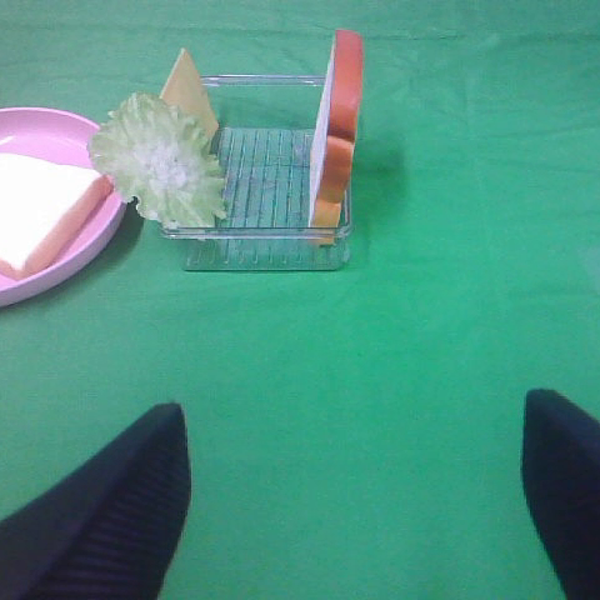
For alignment with the lettuce located at <151, 149>, would you move the gripper left or right?
=> Pretty sure it's left.
Looking at the image, how far left or right of the fingertips is the tray located at <265, 234>? A rough figure will do.
=> Roughly 0.05 m to the left for the tray located at <265, 234>.
Please report the distance between the lens and the tray located at <265, 234>. A rough figure will do.
=> Estimated at 0.44 m.
remaining TCP advance to the lettuce located at <151, 149>? A rough figure will do.
=> 0.35 m forward.
